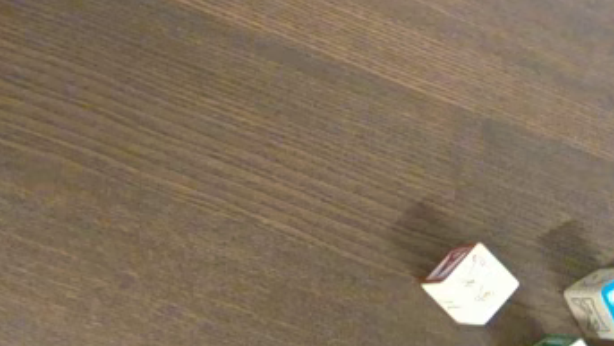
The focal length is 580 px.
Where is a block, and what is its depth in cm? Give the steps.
Position in the image: (471, 284)
Edges: (445, 258), (497, 310)
Apparent span = √((497 - 445)² + (310 - 258)²) = 74 px
Actual span ≈ 3.7 cm
Distance from the camera = focal length · actual span / apparent span = 580 · 3.7 / 74 = 29.0 cm
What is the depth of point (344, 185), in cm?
32.2
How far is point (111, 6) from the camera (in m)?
0.32
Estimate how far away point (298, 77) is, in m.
0.33
